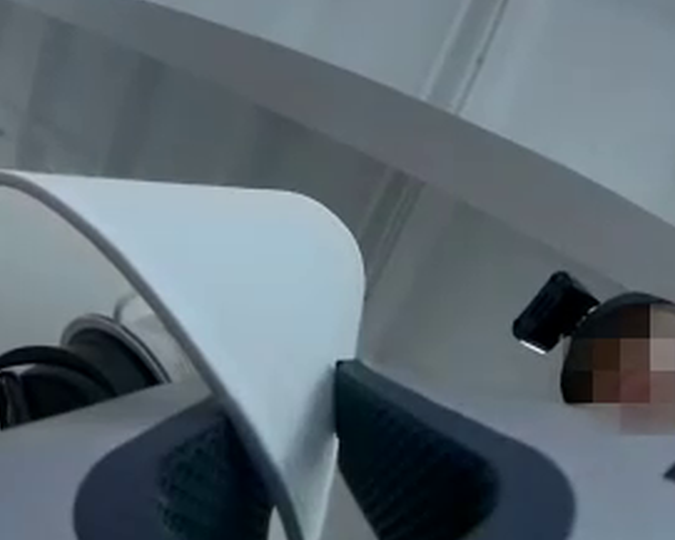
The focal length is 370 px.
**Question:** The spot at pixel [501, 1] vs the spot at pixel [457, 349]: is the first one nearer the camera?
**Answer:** Yes

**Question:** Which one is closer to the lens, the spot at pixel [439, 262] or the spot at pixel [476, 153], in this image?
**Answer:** The spot at pixel [476, 153].

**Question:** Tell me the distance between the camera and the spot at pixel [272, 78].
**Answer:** Roughly 1.13 m from the viewpoint.

